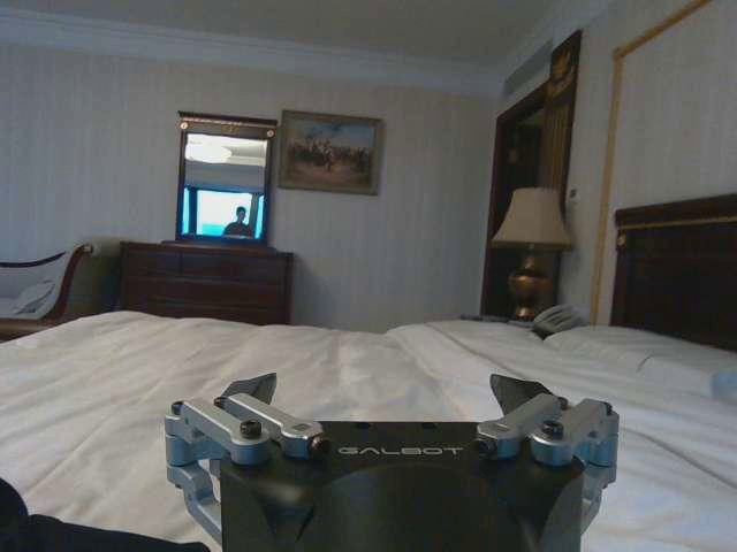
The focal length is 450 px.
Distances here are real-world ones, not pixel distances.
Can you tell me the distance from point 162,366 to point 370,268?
2.727 m

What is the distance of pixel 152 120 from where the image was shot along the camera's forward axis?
340.8 cm

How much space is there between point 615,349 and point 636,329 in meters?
0.395

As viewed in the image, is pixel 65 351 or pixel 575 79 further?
pixel 575 79

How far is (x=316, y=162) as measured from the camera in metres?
3.557

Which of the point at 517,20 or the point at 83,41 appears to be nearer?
the point at 517,20

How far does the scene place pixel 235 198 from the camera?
11.453 feet

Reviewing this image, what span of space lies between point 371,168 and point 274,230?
0.913m

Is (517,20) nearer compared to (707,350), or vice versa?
(707,350)

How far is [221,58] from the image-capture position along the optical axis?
343.0 centimetres

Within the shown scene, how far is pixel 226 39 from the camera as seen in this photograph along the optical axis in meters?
3.405

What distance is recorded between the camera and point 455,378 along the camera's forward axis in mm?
989

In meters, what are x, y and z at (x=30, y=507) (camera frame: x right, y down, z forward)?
(-0.353, 0.243, 0.476)

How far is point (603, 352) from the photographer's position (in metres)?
1.484

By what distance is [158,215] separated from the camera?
345.8cm

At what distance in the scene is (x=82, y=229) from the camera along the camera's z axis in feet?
11.178

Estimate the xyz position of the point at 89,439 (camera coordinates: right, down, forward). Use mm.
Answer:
(-381, 223, 622)

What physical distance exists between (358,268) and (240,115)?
1503 millimetres

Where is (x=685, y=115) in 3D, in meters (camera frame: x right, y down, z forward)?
(1.262, -0.644, 1.752)

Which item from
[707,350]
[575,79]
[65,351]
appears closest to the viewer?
[65,351]

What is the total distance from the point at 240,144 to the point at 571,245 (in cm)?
247.0

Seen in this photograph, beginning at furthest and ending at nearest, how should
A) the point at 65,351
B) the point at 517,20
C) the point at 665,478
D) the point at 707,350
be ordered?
the point at 517,20
the point at 707,350
the point at 65,351
the point at 665,478

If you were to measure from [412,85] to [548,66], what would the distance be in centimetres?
109.1
